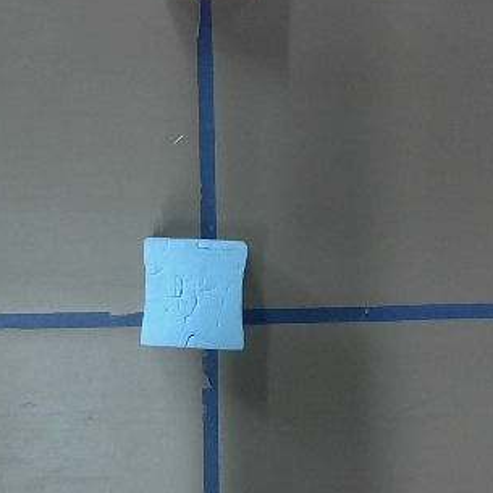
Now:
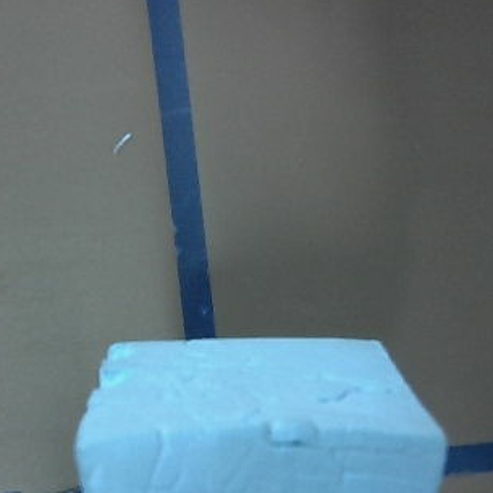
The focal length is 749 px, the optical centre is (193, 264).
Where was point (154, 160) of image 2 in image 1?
[193, 150]
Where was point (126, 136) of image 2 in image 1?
[181, 136]
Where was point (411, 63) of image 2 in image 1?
[325, 113]
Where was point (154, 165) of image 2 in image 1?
[193, 152]
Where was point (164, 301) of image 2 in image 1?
[192, 221]
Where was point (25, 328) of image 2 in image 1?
[120, 229]
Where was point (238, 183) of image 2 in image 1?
[234, 165]
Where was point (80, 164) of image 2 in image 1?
[156, 148]
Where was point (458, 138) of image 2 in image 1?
[345, 152]
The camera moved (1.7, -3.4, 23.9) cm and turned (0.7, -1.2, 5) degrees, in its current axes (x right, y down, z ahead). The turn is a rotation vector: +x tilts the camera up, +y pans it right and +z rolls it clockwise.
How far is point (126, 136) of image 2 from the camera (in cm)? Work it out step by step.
Same point in image 1: (181, 136)
Lens distortion: small
Without the rotation = (181, 136) rotated by (-0.7, 1.2, -5) degrees = (186, 146)
Disparity in x = 186 − 126 = 60 px
Pixels from centre = 186 − 193 = -7 px
Depth = (focal length × move right − pixels from centre × move ahead) / disparity = (749 × 1.7 − (-7) × 23.9) / 60 = (1273.3 − (-167.3)) / 60 = 1440.6 / 60 = 24.0 cm
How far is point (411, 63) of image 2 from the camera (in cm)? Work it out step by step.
Same point in image 1: (325, 113)
Lens distortion: small
Without the rotation = (325, 113) rotated by (-0.7, 1.2, -5) degrees = (328, 110)
Disparity in x = 328 − 411 = -83 px
Pixels from centre = 328 − 193 = 135 px
Depth = (focal length × move right − pixels from centre × move ahead) / disparity = (749 × 1.7 − 135 × 23.9) / (-83) = (1273.3 − 3226.5) / (-83) = -1953.2 / (-83) = 23.5 cm
